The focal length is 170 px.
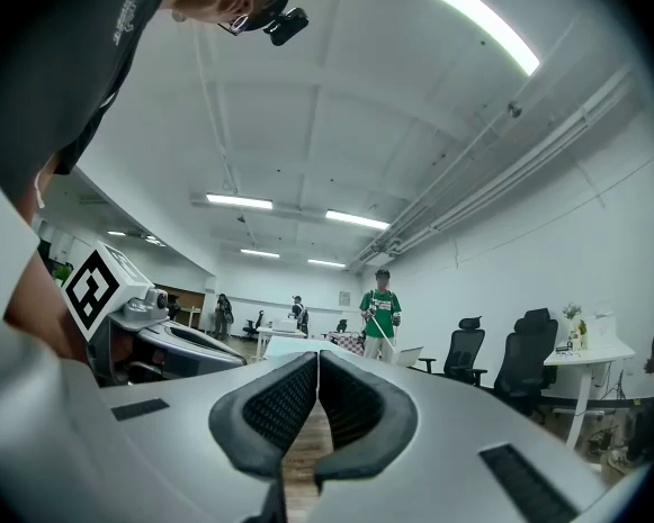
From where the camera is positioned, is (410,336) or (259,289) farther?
(259,289)

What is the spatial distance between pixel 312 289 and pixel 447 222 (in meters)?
4.549

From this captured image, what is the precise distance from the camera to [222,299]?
4.832m

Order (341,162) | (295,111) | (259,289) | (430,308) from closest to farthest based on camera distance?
(295,111) < (341,162) < (430,308) < (259,289)

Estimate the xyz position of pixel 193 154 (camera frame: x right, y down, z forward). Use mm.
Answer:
(-2550, -2101, 2435)

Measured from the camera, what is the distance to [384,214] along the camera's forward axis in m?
3.933

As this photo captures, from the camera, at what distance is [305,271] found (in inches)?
238.40

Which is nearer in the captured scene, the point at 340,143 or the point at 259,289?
the point at 340,143

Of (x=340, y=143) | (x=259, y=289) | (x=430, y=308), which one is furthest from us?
(x=259, y=289)

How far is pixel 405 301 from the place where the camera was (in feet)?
13.015

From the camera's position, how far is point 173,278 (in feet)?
15.625

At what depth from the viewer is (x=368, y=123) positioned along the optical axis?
2137 millimetres

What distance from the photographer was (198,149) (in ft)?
7.720

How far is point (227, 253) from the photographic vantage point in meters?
5.750

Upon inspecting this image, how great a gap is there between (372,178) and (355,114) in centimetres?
124.6

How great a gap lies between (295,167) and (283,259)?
3.415 metres

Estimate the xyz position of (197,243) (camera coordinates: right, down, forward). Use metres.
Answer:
(-3.728, -0.552, 4.162)

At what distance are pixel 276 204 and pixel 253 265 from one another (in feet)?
9.359

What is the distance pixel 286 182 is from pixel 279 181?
142 mm

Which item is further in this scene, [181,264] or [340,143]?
[181,264]

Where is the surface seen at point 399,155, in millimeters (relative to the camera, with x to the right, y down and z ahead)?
(1246, -1823, 2562)

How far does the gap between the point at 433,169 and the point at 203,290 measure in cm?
722.5

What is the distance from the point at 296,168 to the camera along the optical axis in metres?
2.938
